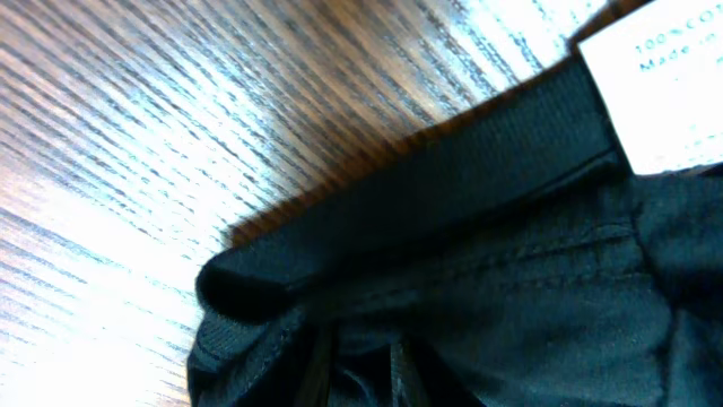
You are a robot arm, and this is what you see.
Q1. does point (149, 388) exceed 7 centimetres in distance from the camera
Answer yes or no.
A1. Yes.

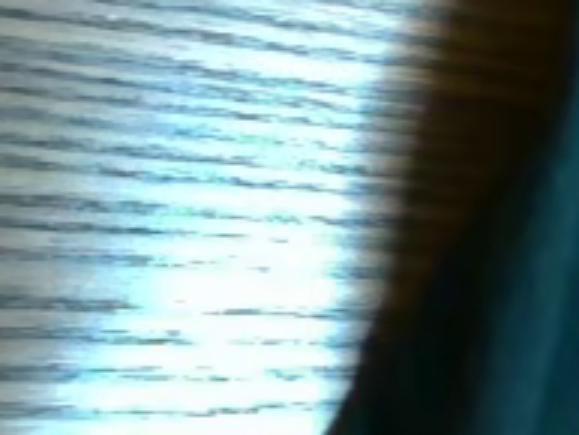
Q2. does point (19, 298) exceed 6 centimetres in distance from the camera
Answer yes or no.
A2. Yes.

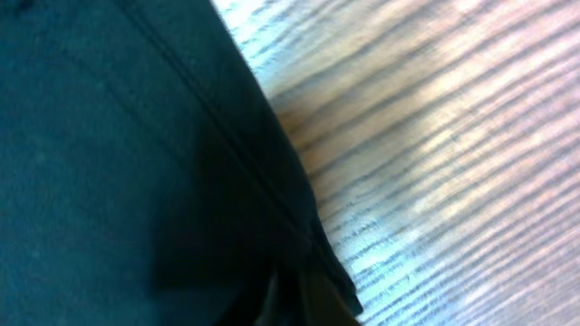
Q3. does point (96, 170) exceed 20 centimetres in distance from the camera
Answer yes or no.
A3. No.

